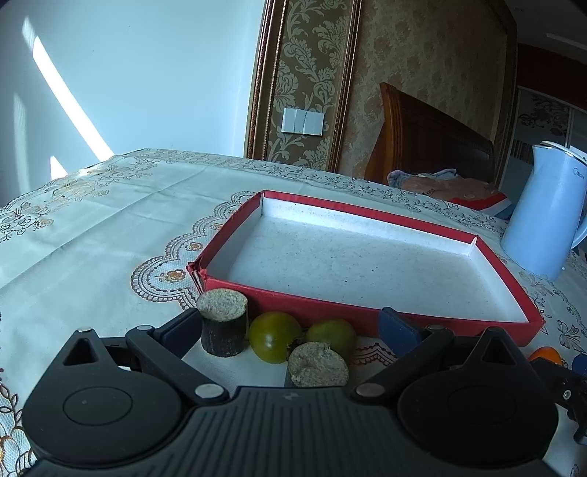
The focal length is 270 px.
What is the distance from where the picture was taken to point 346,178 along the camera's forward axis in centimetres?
61.4

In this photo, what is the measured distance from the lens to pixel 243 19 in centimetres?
66.6

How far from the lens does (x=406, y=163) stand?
119.8 centimetres

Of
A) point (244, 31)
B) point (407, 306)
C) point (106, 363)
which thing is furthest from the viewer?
point (244, 31)

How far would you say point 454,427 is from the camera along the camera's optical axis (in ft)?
0.136

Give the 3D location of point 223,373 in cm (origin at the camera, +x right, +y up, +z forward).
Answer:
(-4.1, -8.0, 15.3)

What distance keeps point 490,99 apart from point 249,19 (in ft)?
7.554

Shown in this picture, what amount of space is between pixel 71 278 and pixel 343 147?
114.3 cm

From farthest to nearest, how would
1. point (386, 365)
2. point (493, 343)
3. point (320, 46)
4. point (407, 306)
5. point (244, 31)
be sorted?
point (320, 46) → point (244, 31) → point (407, 306) → point (386, 365) → point (493, 343)

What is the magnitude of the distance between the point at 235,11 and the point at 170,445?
1012 mm

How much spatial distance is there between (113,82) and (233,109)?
416mm

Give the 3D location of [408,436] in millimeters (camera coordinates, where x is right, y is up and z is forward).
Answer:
(24, -40, 43)

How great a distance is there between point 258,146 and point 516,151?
3390mm

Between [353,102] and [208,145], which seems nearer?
[208,145]

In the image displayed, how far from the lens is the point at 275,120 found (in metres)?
0.874

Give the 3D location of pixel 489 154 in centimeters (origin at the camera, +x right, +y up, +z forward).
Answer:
(182.0, 81.9, 193.1)

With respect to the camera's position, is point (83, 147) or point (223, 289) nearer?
point (223, 289)

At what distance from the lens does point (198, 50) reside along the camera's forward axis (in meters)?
0.674

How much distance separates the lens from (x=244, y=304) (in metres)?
0.167

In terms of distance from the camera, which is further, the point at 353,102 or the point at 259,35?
the point at 353,102

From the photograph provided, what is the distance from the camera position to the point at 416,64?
1.133 meters

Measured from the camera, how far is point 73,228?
0.866 feet

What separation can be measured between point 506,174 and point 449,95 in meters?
2.061
